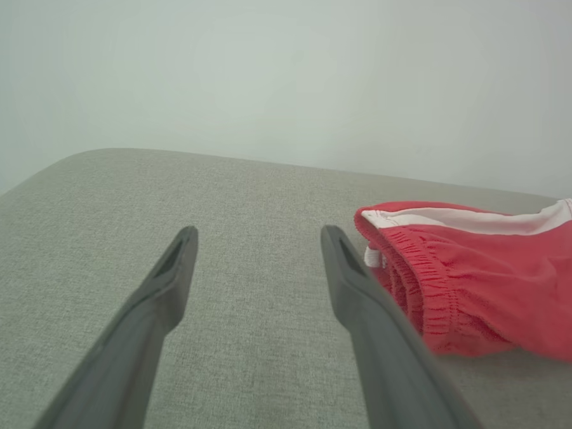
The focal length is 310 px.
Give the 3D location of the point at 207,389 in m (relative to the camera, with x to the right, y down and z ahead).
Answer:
(-0.046, 0.104, 0.172)

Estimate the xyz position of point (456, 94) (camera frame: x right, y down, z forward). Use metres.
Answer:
(0.303, -0.214, 0.578)

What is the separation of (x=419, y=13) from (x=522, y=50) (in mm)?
188

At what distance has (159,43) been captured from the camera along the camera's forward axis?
53.3 centimetres

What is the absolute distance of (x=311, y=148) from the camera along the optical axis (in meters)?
0.632

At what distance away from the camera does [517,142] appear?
621 mm

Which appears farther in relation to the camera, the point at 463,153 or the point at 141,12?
the point at 463,153

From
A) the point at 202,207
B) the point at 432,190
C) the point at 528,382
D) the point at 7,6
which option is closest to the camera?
the point at 528,382

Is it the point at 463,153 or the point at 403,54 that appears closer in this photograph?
the point at 403,54

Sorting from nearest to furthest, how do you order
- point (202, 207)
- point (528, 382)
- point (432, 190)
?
point (528, 382) → point (202, 207) → point (432, 190)

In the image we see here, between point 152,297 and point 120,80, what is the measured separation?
62.9 centimetres

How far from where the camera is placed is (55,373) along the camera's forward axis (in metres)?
0.166

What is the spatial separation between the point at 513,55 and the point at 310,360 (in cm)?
62.2

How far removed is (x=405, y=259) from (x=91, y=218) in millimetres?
283

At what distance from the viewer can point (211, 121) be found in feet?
1.983

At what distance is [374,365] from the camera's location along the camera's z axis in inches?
2.66

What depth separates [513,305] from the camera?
187mm

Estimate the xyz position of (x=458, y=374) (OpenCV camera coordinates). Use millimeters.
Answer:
(110, 103, 200)

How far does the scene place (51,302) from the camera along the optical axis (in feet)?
0.667

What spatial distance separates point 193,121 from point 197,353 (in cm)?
51.5

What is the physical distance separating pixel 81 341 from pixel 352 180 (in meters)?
0.356

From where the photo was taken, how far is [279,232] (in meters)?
0.294

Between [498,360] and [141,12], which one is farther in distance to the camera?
[141,12]
